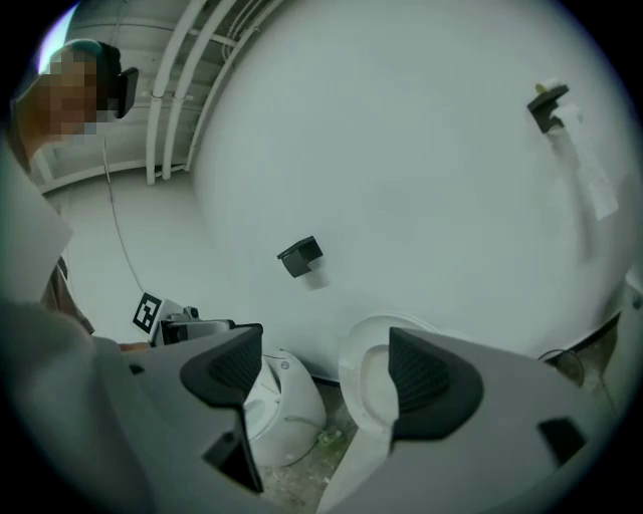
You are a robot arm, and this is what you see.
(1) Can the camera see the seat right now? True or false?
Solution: True
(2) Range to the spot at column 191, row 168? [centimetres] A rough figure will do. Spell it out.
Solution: One hundred twenty-nine centimetres
